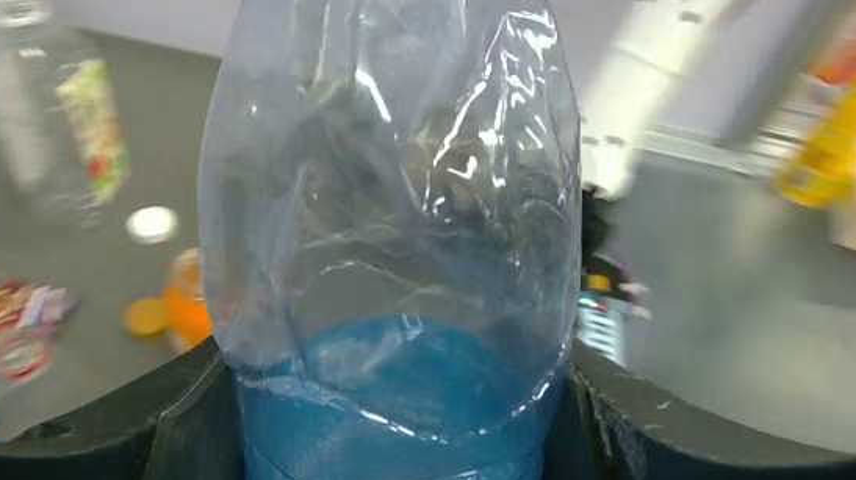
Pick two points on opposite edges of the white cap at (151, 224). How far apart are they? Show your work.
Actual span ≈ 5.1 cm
Edge pixels: (125, 228), (178, 221)
Span in the image = √((178 - 125)² + (228 - 221)²) = 53 px
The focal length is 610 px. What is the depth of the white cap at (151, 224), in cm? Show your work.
Depth = focal length · actual span / span in the image = 610 · 5.1 / 53 = 58.7 cm
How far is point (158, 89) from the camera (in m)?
0.78
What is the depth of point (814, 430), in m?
0.55
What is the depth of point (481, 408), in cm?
8.7
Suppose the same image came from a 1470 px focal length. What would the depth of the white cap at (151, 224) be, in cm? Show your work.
Depth = focal length · actual span / span in the image = 1470 · 5.1 / 53 = 141.5 cm
